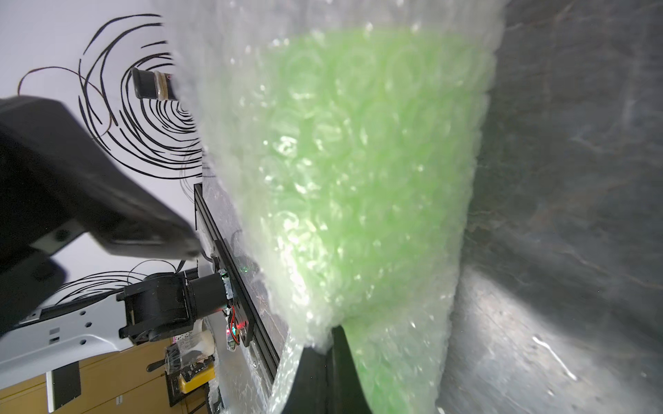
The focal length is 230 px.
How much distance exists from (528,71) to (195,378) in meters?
0.85

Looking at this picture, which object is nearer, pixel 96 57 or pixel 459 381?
pixel 459 381

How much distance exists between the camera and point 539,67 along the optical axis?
82 mm

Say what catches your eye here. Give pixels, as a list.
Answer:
- bubble wrap (358, 171)

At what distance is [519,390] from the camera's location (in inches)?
3.91

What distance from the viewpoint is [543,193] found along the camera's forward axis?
8.6 centimetres

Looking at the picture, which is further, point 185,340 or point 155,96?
point 185,340

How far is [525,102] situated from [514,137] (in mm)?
12

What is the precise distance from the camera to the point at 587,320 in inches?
3.19

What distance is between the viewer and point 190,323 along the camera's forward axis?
360 millimetres

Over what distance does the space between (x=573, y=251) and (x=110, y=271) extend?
82.3 cm

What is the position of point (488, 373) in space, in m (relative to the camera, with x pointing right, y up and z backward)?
(0.076, -0.073, -0.108)

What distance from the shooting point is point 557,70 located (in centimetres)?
7.9

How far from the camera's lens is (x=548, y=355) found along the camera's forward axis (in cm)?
9.1

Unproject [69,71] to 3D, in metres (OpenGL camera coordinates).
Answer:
(-0.446, 0.221, -0.404)

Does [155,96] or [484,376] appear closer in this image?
[484,376]

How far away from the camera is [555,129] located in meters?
0.08

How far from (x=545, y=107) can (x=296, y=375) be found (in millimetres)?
118
